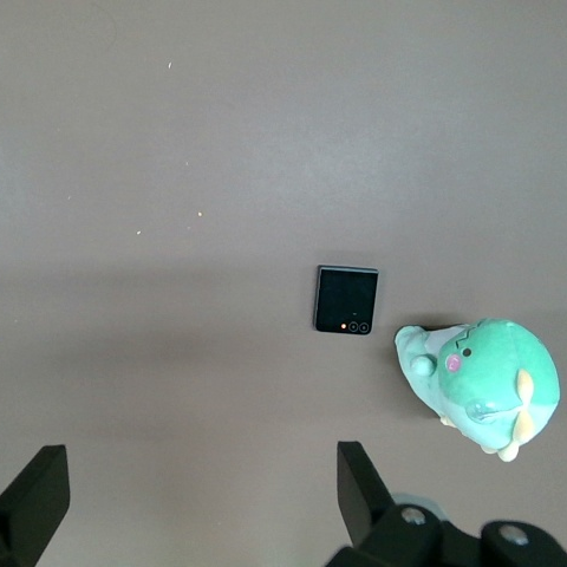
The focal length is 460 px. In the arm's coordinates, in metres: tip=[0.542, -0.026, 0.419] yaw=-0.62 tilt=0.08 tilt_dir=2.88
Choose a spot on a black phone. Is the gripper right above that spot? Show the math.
Black phone: at (346, 289)
Where the gripper would land: (246, 284)
Gap right in the picture ~ 0.124 m
Gap up in the picture ~ -0.007 m
Picture right, in the arm's axes = (cos(yaw), sin(yaw)) = (cos(-0.62), sin(-0.62)) = (0.814, -0.581)
Picture up, in the arm's axes = (-sin(yaw), cos(yaw)) = (0.581, 0.814)
Move = gap right * picture right + gap up * picture up = 0.124 * (0.814, -0.581) + (-0.007) * (0.581, 0.814) = (0.097, -0.078) m
Goal = tip + move = (0.542, -0.026) + (0.097, -0.078) = (0.639, -0.104) m
Distance to move = sqrt(0.097**2 + (-0.078)**2) = 0.124 m
Lined up (within 0.02 m)? 0.124 >= 0.02, so no
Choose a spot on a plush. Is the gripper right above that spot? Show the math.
Plush: at (486, 375)
Where the gripper would land: (246, 284)
Gap right in the picture ~ 0.223 m
Gap up in the picture ~ -0.062 m
Picture right, in the arm's axes = (cos(yaw), sin(yaw)) = (cos(-0.62), sin(-0.62)) = (0.814, -0.581)
Picture up, in the arm's axes = (-sin(yaw), cos(yaw)) = (0.581, 0.814)
Move = gap right * picture right + gap up * picture up = 0.223 * (0.814, -0.581) + (-0.062) * (0.581, 0.814) = (0.145, -0.180) m
Goal = tip + move = (0.542, -0.026) + (0.145, -0.180) = (0.687, -0.206) m
Distance to move = sqrt(0.145**2 + (-0.180)**2) = 0.231 m
Lined up (within 0.02 m)? 0.231 >= 0.02, so no
